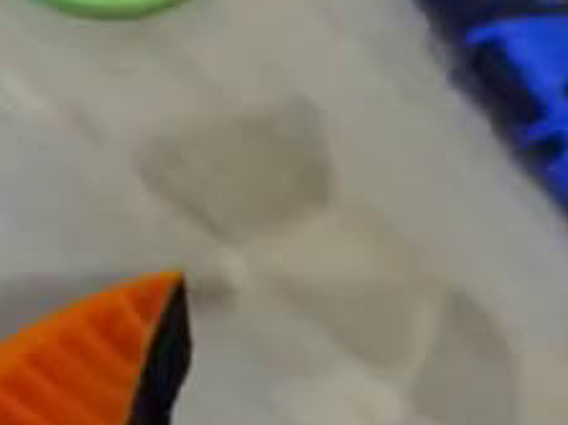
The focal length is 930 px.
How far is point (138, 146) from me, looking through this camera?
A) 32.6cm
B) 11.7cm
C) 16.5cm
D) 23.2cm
A
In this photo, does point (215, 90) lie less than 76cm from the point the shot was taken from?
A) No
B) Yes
B
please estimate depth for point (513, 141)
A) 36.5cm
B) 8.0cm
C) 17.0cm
A
